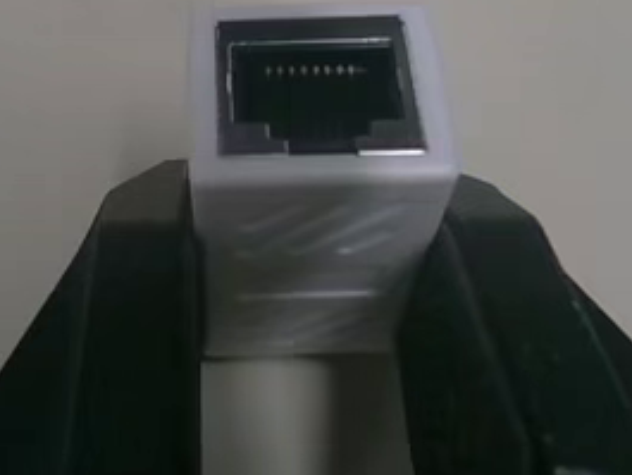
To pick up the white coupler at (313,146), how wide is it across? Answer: 2.1 cm.
